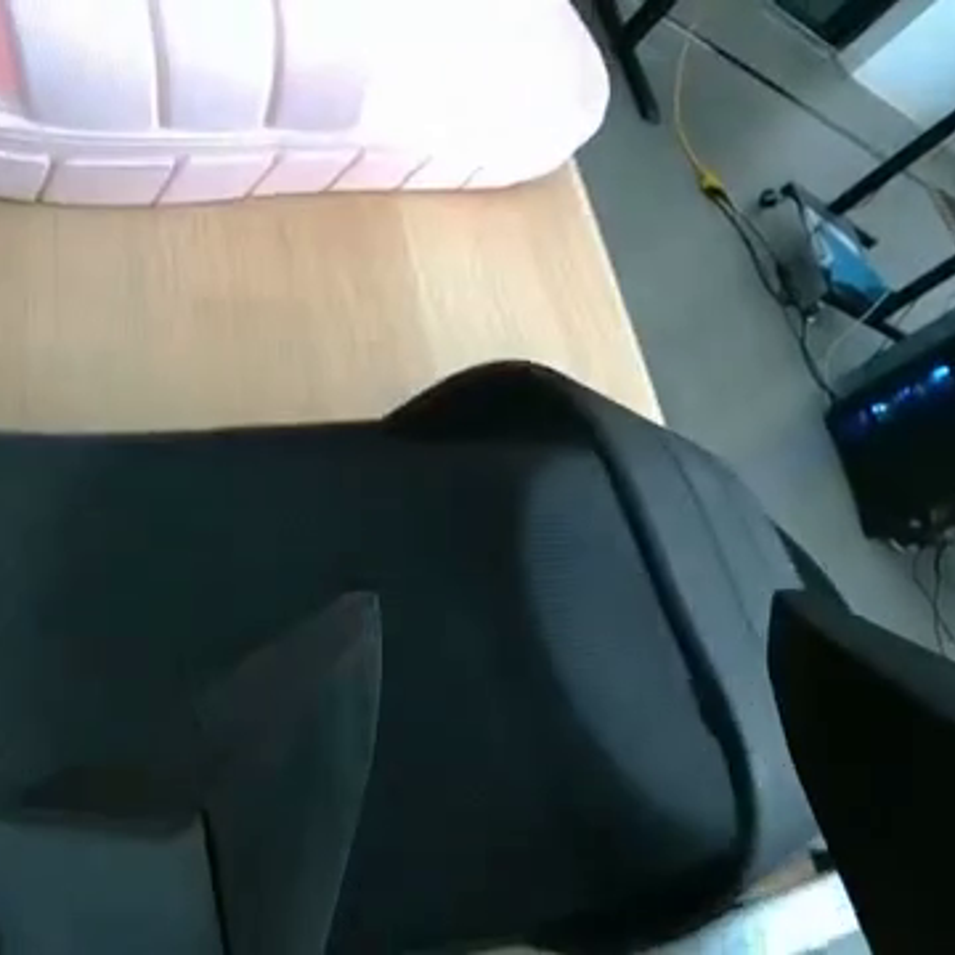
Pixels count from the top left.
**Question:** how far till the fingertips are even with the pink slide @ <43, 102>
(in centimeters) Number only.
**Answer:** 7

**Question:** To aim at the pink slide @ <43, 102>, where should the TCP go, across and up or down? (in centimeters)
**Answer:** 9 to the left; 7 up

